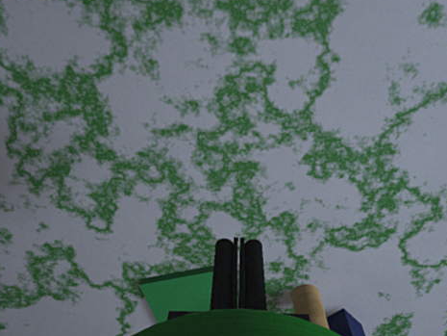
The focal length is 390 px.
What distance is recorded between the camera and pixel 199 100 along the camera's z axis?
22.3cm

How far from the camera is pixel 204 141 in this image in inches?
9.32

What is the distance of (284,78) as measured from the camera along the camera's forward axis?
0.216 meters

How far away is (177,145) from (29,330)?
0.214m

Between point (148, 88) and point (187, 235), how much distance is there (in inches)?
4.26

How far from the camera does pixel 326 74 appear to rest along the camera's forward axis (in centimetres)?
21.5

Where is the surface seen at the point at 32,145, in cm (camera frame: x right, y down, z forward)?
(-11.5, -1.3, 23.9)

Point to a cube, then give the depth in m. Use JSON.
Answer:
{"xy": [349, 329], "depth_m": 0.294}

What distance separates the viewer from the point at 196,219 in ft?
0.875

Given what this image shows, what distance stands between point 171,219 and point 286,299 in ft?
0.382

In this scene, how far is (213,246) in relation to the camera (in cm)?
27.9

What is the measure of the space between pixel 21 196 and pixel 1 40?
3.93 inches

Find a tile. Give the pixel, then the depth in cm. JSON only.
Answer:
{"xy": [178, 292], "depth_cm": 29.4}

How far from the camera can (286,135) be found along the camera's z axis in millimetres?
234

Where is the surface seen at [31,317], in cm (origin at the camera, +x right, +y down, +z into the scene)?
(-15.3, 11.9, 31.6)

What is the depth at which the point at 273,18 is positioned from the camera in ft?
0.657
